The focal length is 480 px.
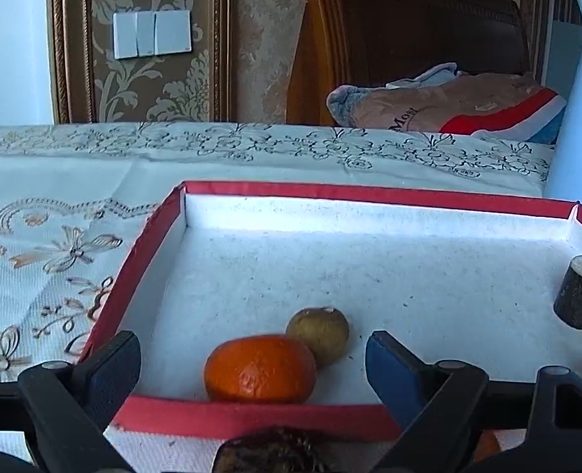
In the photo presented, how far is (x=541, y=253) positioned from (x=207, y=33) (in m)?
0.85

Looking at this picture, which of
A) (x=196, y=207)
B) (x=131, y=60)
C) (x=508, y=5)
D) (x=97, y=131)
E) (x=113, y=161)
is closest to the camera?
(x=196, y=207)

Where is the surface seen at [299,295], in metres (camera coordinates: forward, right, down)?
(0.274, 0.005, 0.034)

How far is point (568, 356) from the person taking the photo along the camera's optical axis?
0.23 metres

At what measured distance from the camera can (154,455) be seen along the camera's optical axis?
0.17 metres

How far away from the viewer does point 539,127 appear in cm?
138.4

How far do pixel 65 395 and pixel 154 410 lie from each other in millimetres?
87

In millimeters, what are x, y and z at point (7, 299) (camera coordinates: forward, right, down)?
(247, -166, 38)

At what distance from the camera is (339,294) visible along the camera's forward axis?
0.907 ft

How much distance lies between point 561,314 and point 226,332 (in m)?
0.20

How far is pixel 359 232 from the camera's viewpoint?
340 mm

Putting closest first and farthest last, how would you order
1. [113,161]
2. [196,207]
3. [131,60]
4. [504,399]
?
[504,399] < [196,207] < [113,161] < [131,60]

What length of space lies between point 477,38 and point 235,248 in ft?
6.20

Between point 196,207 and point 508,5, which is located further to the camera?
point 508,5

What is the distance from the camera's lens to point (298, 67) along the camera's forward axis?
118.4 centimetres

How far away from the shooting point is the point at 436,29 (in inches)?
59.93

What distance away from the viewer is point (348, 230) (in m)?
0.34

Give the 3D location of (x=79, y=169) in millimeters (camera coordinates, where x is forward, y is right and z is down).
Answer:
(429, -203, -65)

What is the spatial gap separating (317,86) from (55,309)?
103.7 centimetres

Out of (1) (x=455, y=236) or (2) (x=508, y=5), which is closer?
(1) (x=455, y=236)

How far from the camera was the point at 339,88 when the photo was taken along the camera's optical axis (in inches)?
44.58

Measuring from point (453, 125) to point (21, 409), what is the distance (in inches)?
41.67

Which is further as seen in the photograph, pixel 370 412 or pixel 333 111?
pixel 333 111
